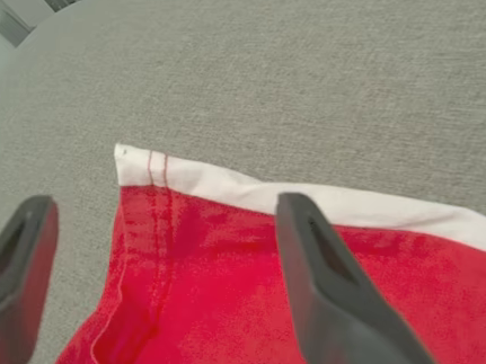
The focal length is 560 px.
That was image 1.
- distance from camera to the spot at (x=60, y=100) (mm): 422
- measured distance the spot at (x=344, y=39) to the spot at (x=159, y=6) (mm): 181
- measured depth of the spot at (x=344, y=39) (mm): 309
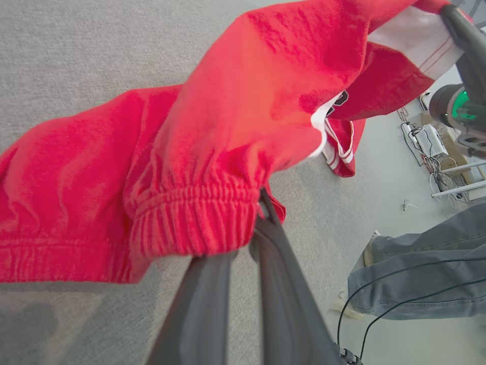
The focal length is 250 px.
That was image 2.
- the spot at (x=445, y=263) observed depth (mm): 575
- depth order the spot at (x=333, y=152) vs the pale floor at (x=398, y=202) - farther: pale floor at (x=398, y=202)
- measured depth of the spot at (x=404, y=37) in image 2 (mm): 172
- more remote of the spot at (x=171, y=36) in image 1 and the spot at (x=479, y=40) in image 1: spot at (x=171, y=36) in image 1
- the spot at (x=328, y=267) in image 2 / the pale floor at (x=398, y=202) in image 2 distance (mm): 1417
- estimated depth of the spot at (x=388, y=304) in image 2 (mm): 661
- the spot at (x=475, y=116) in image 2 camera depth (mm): 188
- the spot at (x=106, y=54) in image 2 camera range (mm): 184
